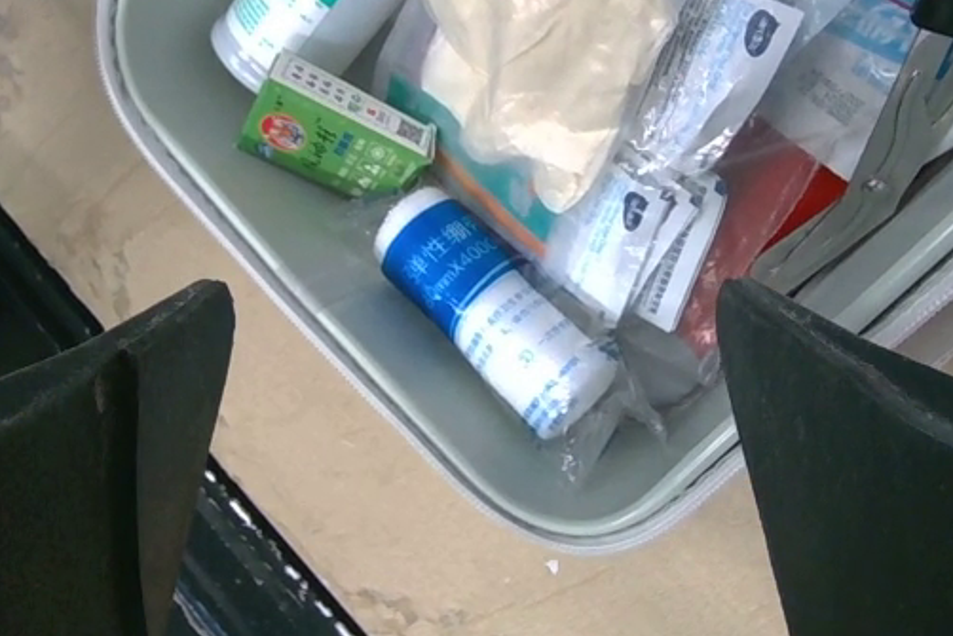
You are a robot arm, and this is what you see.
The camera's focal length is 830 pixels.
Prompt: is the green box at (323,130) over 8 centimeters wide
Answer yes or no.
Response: No

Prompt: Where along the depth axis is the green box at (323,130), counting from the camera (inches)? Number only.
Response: 10.1

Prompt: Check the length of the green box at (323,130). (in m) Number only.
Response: 0.055

